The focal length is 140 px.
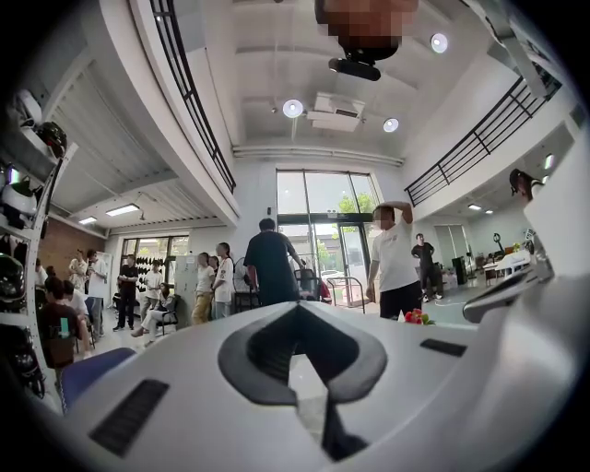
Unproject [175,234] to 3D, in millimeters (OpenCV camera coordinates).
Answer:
(-3518, -31, 3312)

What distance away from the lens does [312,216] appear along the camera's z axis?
4.018m

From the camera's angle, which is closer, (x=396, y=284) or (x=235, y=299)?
(x=396, y=284)

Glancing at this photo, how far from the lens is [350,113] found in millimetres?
2667

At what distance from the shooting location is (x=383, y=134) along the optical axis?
13.127 ft

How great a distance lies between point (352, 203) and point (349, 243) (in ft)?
4.618

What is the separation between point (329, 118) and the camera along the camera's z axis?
3210 millimetres

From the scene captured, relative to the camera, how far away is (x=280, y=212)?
3917 mm

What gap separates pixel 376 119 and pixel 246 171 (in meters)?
4.720

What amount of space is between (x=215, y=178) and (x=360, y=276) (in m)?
4.269

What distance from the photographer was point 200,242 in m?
3.187

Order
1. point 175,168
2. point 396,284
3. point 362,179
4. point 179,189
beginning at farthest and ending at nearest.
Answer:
point 362,179, point 179,189, point 175,168, point 396,284

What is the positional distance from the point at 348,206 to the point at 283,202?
2.081m

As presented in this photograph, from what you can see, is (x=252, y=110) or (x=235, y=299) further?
(x=252, y=110)

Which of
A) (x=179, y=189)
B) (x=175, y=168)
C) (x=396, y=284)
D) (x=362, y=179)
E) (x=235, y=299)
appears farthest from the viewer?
(x=362, y=179)

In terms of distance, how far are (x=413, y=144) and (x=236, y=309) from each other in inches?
305.39

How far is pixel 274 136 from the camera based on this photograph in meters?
4.212

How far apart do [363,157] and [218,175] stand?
4.623 meters

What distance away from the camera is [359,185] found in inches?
181.91

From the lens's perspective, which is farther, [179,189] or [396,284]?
[179,189]

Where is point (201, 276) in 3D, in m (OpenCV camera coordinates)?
(-1.642, 0.704, 2.091)

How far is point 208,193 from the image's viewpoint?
6.709 feet

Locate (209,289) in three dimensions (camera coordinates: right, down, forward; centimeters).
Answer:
(-145.0, 91.5, 203.0)
